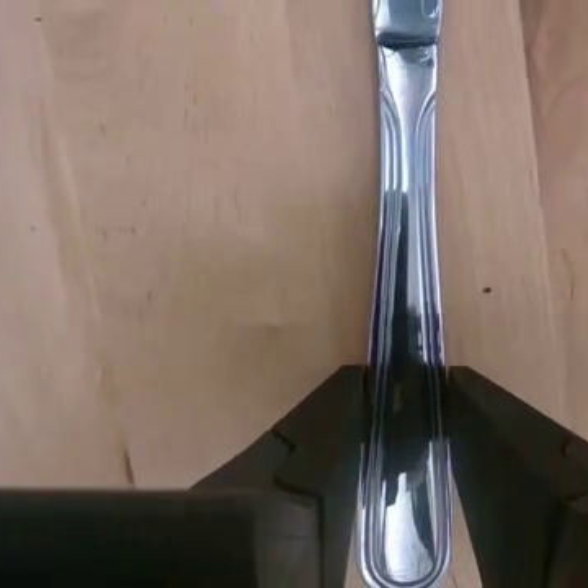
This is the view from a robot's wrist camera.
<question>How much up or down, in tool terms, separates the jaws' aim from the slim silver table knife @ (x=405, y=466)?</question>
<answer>1.6 cm down</answer>
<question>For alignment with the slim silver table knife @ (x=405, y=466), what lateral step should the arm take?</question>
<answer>0.2 cm to the left</answer>
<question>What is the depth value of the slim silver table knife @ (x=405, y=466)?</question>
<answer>11.0 cm</answer>
